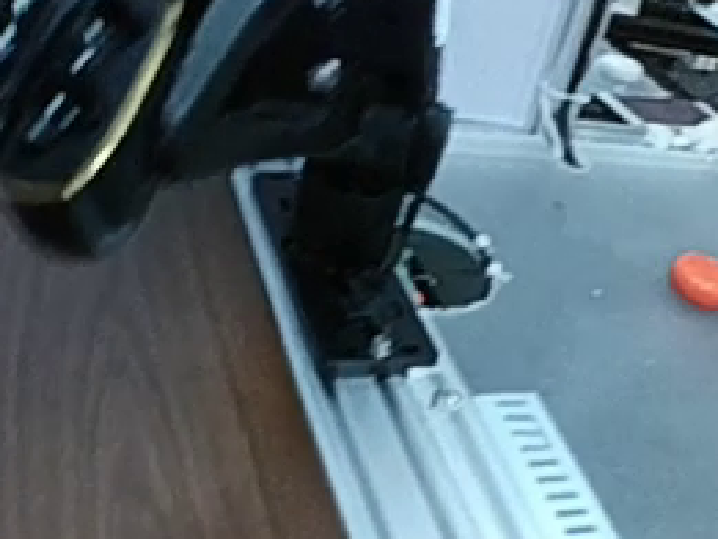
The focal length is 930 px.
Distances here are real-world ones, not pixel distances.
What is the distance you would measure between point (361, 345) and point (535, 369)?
103mm

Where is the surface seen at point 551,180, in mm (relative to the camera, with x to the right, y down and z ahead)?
(154, -71, 726)

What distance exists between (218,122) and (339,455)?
0.278 m

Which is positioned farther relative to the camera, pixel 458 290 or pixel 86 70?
pixel 458 290

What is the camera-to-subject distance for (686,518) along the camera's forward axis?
0.438m

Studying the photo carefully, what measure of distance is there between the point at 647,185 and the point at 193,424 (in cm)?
48.5

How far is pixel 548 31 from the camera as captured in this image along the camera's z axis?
743 mm

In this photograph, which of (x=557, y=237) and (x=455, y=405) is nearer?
(x=455, y=405)

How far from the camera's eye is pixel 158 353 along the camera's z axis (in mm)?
465

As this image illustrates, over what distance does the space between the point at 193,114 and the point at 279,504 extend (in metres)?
0.269

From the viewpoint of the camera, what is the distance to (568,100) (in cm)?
76.6

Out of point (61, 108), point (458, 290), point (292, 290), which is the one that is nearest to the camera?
point (61, 108)

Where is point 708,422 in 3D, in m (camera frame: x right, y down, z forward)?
(0.203, 0.088, 0.508)

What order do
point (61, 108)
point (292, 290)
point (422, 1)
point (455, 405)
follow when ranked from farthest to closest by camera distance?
point (292, 290), point (455, 405), point (422, 1), point (61, 108)

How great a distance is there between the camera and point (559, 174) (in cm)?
73.5

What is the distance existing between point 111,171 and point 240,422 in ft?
0.996

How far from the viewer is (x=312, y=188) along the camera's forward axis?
498 mm

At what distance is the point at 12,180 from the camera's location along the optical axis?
0.143 metres

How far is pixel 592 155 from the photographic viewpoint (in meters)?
0.787

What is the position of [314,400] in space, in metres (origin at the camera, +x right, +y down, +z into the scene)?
(-0.022, 0.065, 0.461)

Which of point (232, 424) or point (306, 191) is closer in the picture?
point (232, 424)

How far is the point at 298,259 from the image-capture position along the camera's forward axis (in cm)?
52.9

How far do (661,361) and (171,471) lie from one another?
1.012 ft
